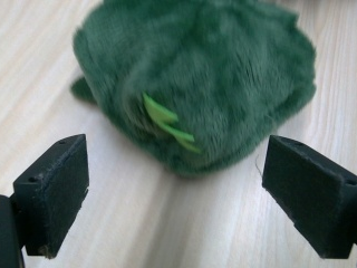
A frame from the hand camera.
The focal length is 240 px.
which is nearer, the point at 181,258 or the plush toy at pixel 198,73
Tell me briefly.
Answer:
Closer: the plush toy at pixel 198,73
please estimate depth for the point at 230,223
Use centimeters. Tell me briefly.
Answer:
Approximately 15.9 centimeters.
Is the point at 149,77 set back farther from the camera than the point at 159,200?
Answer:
no
